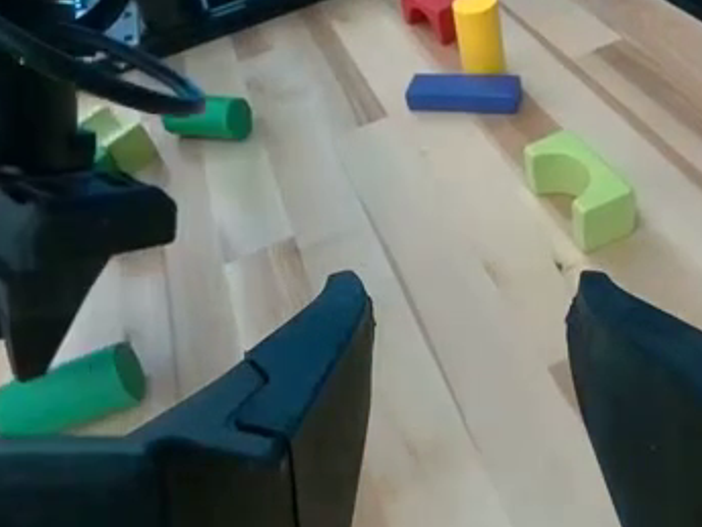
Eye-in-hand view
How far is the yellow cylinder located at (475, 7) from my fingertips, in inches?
14.0
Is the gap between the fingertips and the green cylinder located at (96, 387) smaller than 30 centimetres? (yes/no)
yes
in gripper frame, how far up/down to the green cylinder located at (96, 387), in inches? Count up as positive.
-5.3
